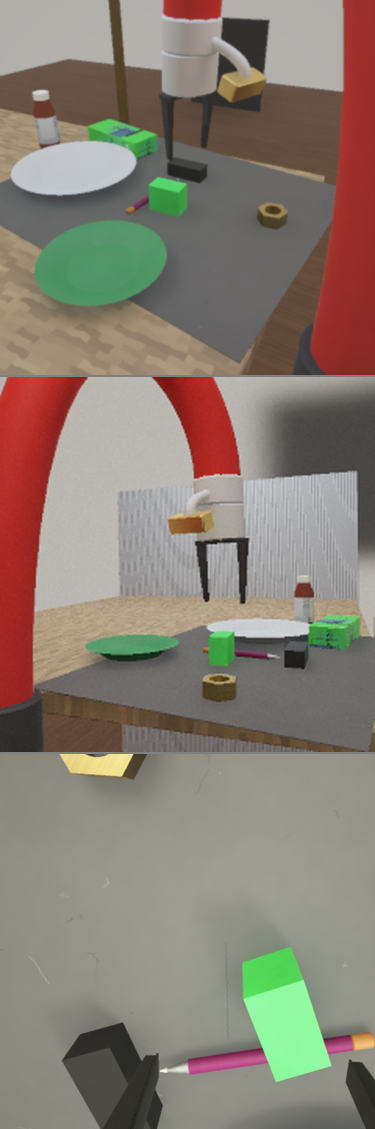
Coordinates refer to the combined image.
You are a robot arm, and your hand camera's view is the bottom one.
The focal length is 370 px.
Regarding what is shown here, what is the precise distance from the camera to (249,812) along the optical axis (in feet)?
0.607

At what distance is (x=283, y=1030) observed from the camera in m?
0.176

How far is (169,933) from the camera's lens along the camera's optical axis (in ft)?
0.698

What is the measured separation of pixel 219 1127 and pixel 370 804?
226mm

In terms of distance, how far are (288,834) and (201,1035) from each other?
13.1cm

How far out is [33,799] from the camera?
0.648 feet

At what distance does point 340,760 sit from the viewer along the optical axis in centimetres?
17.1

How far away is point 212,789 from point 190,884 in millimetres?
49

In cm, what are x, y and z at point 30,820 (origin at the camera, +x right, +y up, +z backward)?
(-7.9, 6.1, -20.2)

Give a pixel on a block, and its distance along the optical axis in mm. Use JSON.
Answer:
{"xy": [283, 1015], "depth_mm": 173}

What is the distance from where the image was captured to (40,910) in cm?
21.8

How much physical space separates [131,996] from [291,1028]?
0.329 ft

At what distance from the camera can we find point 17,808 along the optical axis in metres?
0.201

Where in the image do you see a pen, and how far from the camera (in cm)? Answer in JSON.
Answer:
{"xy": [260, 1056], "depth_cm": 22.3}

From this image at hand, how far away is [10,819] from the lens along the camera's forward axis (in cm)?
20.3

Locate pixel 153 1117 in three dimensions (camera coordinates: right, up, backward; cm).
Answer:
(-2.1, -11.1, -23.8)
